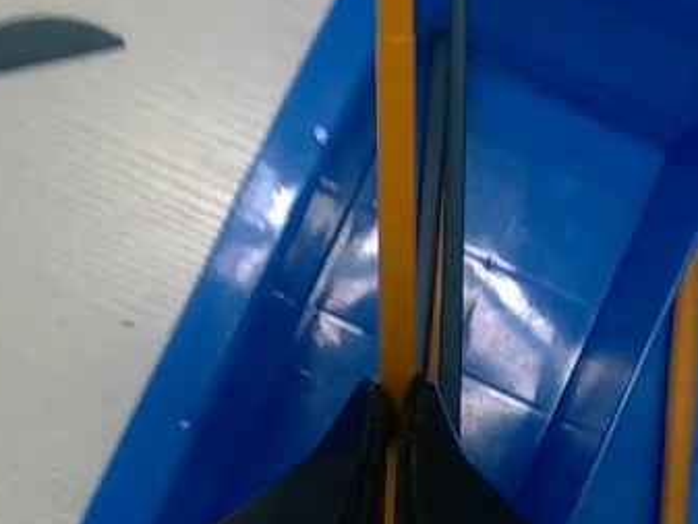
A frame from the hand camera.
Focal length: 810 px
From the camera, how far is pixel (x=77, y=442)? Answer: 0.239 metres.
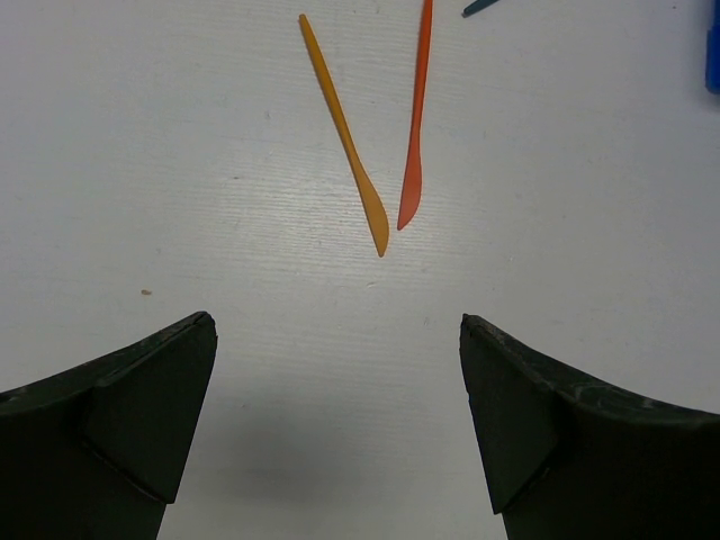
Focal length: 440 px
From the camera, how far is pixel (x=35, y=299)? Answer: 0.295 metres.
